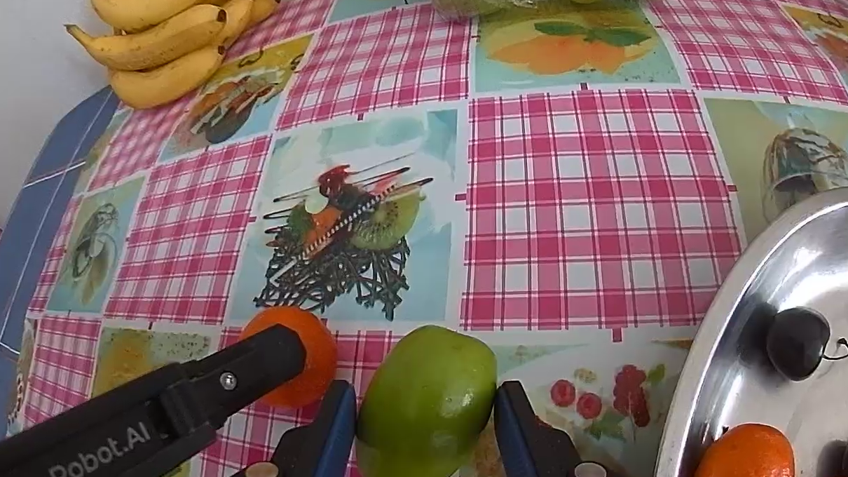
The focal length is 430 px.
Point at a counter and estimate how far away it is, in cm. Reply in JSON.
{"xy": [596, 176], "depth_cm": 17.6}
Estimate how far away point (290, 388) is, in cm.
15.1
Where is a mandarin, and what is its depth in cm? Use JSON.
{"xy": [317, 358], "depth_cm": 15.5}
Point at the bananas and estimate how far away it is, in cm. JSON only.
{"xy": [165, 27], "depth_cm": 27.6}
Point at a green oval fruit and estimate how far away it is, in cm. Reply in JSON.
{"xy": [431, 407], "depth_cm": 10.6}
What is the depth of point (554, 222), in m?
0.173
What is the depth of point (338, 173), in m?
0.220
